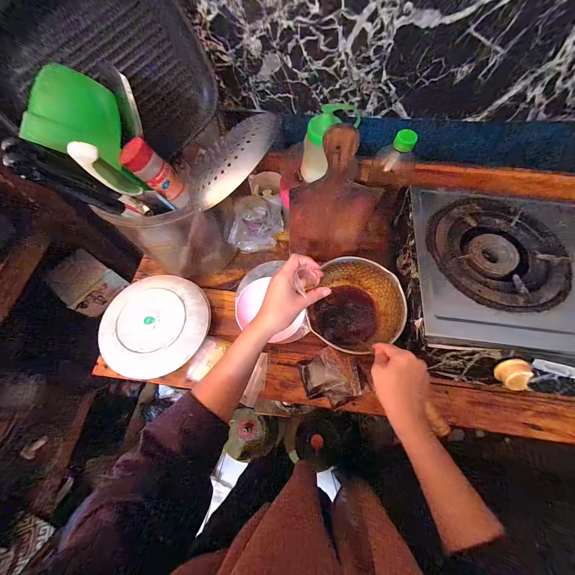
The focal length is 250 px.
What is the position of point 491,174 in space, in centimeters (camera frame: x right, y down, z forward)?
(43.2, -23.8, 52.3)

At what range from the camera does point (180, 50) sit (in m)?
0.366

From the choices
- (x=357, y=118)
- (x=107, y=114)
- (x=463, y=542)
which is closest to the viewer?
(x=463, y=542)

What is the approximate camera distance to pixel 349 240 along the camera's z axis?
0.527m

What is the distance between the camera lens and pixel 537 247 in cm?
46.7

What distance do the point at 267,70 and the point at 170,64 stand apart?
0.173 meters

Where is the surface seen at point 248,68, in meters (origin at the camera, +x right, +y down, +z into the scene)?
(-0.071, -0.400, 0.451)

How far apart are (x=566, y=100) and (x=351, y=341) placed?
62.4cm

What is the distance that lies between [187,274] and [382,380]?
417 millimetres

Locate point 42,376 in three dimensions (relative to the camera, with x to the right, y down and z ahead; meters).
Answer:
(-0.781, 0.282, 0.787)

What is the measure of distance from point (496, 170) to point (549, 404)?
1.516 feet

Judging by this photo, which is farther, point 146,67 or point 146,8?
point 146,67

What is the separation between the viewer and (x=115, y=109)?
32.7cm

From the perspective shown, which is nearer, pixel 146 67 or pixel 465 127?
pixel 146 67

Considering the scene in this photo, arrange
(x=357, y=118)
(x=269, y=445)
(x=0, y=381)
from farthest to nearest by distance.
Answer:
(x=269, y=445)
(x=0, y=381)
(x=357, y=118)

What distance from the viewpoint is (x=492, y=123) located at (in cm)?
51.7

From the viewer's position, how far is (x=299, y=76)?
0.457m

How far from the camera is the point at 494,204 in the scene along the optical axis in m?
0.493

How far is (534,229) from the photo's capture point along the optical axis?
1.537ft

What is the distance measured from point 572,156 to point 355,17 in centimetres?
59.4

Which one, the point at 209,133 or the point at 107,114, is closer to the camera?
the point at 107,114

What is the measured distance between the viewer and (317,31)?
0.401m

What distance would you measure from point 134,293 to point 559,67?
0.864m
